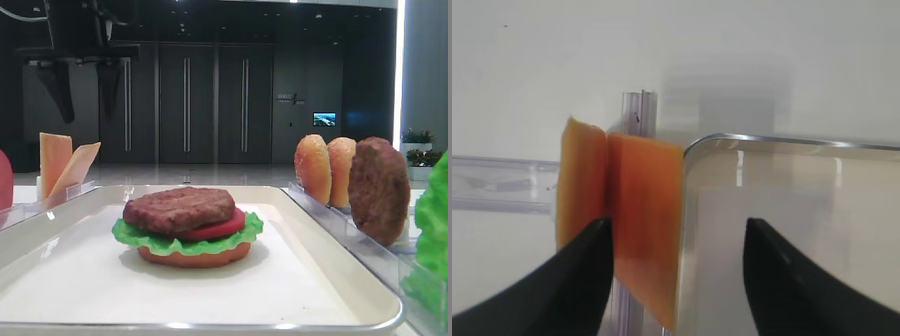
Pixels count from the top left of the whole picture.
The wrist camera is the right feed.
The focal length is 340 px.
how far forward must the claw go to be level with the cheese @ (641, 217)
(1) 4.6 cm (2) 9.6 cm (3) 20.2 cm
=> 1
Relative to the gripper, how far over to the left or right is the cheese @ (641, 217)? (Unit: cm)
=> 1.8 cm left
